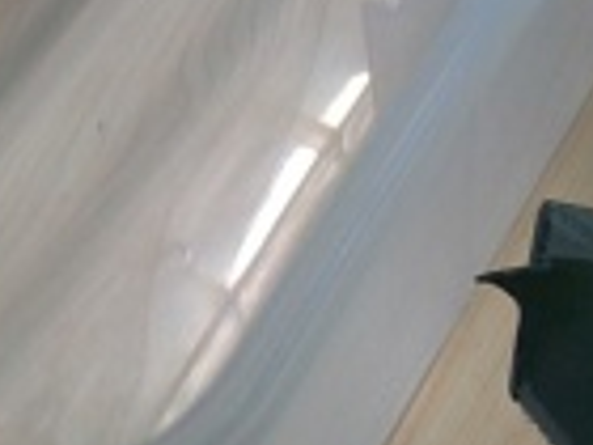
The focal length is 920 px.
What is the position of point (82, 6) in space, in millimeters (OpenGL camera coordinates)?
(-69, 69, -291)

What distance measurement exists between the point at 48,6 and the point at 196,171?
0.088m

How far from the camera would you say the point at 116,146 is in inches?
10.24

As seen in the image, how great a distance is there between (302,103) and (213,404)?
90 mm

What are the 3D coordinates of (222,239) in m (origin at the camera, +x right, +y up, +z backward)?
(-0.020, -0.004, -0.239)

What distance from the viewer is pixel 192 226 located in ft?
0.795

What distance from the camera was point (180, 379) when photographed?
0.722 ft

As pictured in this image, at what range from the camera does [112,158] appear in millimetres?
258

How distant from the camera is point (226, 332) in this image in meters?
0.225

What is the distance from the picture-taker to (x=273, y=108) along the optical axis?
0.259 m

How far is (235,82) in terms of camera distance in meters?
0.266

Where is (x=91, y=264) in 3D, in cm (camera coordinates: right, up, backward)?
(-5.5, -1.1, -24.1)

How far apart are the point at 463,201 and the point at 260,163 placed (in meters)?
0.054

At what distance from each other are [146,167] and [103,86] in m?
0.035

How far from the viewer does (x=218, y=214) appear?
24.3 cm

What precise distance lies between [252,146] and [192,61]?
3.8 centimetres

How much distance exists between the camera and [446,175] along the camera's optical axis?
0.785 ft
